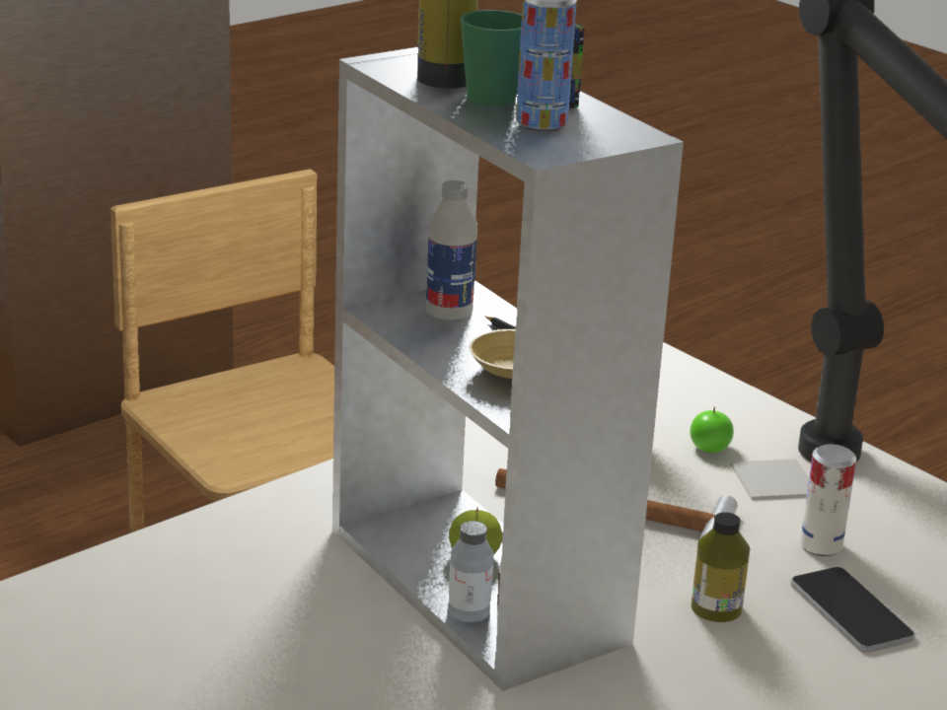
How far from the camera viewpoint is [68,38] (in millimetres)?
4080

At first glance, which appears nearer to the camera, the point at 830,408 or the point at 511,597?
the point at 511,597

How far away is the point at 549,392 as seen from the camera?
1958mm

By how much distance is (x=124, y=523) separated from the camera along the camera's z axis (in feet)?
13.504

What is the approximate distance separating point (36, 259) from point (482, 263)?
156.9 centimetres

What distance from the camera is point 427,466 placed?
94.53 inches

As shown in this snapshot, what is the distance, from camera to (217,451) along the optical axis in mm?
3485

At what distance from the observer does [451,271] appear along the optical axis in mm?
2186

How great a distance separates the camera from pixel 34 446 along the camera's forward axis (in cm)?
439.6

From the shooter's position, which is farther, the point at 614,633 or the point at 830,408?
the point at 830,408

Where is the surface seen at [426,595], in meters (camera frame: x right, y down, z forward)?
(-0.055, 0.280, 2.230)

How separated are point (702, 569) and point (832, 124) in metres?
0.623

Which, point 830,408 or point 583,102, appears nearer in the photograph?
point 583,102

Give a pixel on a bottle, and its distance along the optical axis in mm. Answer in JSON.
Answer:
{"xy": [720, 571], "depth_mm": 2208}

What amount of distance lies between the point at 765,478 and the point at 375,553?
22.11 inches

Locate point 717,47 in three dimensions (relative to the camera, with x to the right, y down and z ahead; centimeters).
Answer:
(94.5, -119.0, 742.0)

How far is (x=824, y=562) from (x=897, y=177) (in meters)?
4.067

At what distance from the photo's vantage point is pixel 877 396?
4815mm
